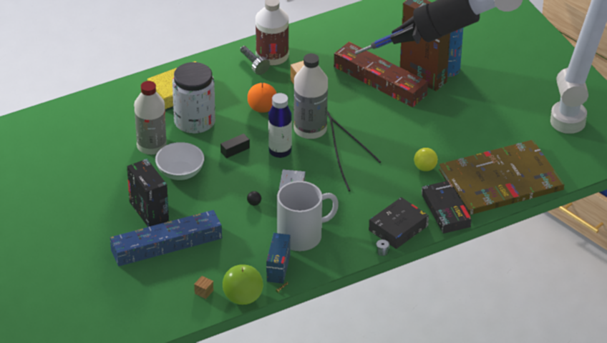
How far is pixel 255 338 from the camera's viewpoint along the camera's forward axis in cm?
484.8

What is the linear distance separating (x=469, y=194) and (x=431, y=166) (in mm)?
99

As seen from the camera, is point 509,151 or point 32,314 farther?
point 509,151

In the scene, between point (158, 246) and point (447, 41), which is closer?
point (158, 246)

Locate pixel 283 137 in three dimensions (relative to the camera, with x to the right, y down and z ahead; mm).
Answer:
(-40, -67, 4083)

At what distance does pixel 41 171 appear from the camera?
4.09 m

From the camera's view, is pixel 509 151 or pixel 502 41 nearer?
pixel 509 151

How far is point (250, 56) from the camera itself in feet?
14.15

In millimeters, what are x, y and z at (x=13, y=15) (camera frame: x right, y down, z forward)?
(-800, -432, 5732)

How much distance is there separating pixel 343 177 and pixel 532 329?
991 mm

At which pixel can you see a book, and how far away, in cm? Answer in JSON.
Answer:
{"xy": [502, 176], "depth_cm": 406.1}

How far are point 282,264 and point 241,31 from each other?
194.4cm

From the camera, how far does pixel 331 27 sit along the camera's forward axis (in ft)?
14.52

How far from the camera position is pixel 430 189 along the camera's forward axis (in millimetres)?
4022

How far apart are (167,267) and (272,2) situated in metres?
0.67

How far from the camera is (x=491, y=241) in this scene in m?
5.09

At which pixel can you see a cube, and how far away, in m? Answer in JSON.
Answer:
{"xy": [203, 287], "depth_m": 3.819}

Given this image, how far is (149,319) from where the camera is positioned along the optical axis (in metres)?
3.79

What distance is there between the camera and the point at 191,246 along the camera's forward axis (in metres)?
3.93
